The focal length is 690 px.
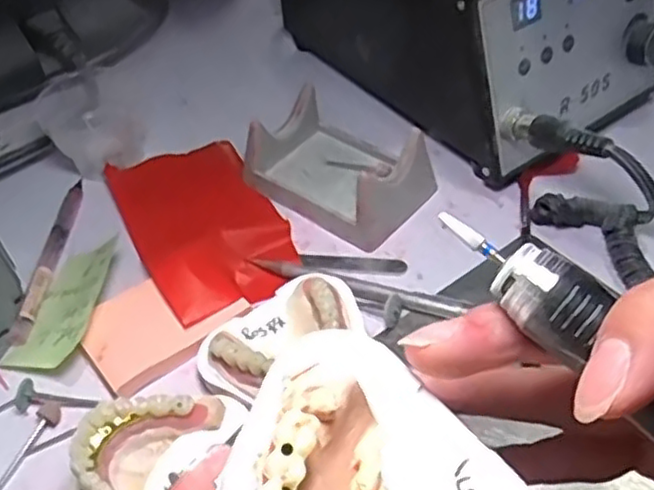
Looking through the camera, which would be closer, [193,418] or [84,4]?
[193,418]

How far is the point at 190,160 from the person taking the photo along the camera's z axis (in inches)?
17.40

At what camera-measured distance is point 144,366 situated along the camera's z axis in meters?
0.322

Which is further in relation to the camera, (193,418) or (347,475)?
(193,418)

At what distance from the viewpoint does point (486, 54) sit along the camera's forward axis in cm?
35.6

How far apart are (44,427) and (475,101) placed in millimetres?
273

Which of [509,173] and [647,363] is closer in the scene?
[647,363]

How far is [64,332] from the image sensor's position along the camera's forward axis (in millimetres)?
343

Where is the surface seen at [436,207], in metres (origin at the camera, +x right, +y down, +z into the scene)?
(0.063, -0.021, 0.395)

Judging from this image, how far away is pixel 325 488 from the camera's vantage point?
147 mm

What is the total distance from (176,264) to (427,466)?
0.225 m

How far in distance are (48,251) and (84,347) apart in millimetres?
79

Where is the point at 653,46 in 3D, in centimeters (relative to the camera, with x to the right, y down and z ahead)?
(19.3, -11.8, 40.9)

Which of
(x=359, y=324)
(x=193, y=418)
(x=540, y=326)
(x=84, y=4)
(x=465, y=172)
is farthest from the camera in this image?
(x=84, y=4)

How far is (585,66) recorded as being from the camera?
0.401 meters

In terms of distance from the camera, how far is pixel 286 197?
1.328 ft

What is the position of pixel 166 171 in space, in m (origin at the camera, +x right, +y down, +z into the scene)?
(-0.101, -0.046, 0.432)

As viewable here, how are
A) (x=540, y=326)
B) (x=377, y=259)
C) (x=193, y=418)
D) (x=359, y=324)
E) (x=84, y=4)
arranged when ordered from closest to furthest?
1. (x=540, y=326)
2. (x=193, y=418)
3. (x=359, y=324)
4. (x=377, y=259)
5. (x=84, y=4)

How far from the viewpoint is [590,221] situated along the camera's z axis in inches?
14.60

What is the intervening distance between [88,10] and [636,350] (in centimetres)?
51.4

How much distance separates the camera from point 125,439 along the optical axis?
282mm

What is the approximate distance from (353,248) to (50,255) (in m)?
0.169
